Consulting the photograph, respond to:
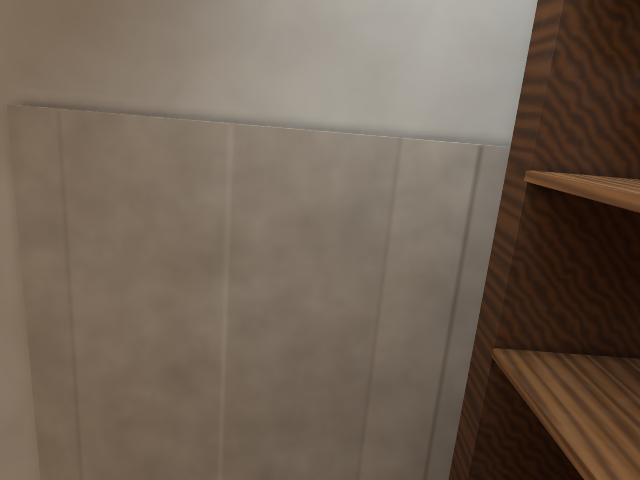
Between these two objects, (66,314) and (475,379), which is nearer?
(475,379)

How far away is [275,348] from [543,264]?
2.823ft

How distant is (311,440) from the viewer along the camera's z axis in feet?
5.215

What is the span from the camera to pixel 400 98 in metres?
1.346

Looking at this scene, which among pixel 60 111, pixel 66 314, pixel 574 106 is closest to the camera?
pixel 574 106

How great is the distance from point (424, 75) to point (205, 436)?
1.410 m

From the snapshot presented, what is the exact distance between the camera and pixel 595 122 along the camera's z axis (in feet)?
3.628

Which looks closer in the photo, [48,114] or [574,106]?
[574,106]

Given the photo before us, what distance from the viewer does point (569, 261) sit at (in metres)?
1.196

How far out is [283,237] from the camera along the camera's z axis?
140.1cm

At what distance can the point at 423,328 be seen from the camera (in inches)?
58.38

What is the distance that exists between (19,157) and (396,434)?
4.988 feet

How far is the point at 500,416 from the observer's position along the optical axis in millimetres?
1316

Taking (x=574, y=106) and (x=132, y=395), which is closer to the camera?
(x=574, y=106)

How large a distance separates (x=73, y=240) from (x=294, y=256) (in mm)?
694

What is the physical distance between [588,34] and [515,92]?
0.296 metres

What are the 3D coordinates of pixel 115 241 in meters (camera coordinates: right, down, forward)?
(-0.642, 0.005, 1.401)

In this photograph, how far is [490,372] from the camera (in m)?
1.279

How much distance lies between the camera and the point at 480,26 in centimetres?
129.8

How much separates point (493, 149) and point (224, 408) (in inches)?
48.39

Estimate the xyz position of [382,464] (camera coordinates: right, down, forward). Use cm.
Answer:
(22.6, 81.4, 161.7)

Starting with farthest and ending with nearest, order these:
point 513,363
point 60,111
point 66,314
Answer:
point 66,314 > point 60,111 > point 513,363

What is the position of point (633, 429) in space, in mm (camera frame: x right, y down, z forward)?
(664, 401, 945)
